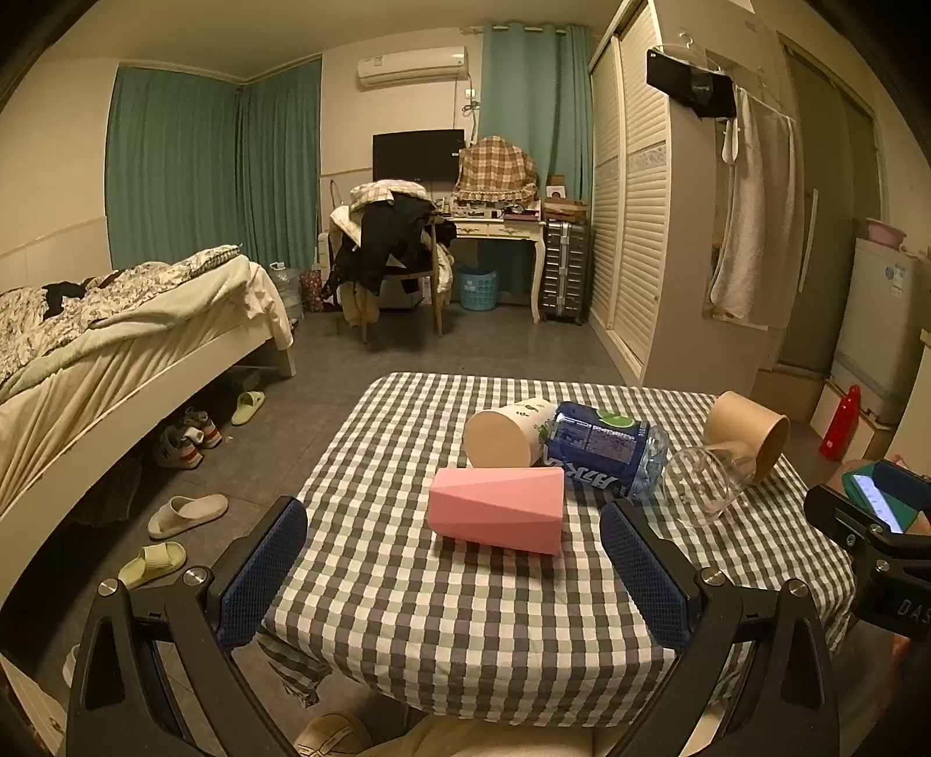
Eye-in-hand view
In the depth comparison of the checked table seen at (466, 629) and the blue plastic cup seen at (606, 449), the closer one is the checked table.
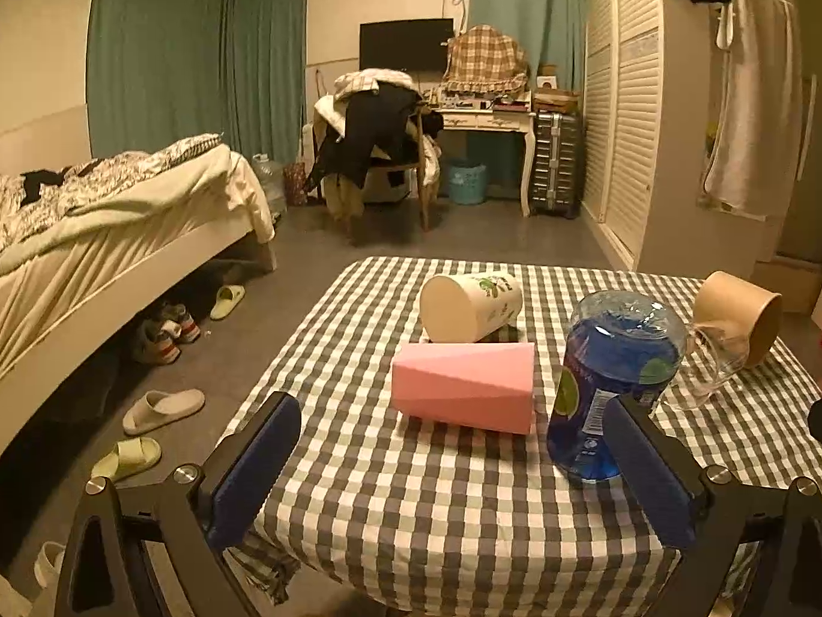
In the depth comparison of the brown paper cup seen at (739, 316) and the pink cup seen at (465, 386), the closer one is the pink cup.
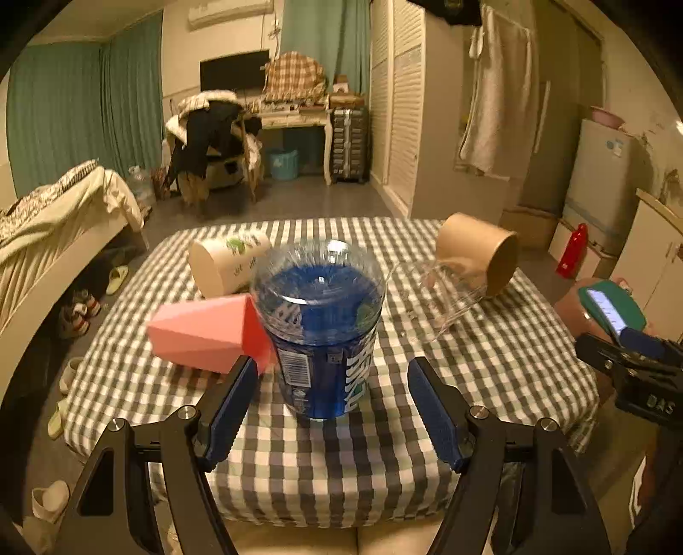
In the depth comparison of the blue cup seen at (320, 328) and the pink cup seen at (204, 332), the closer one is the blue cup.
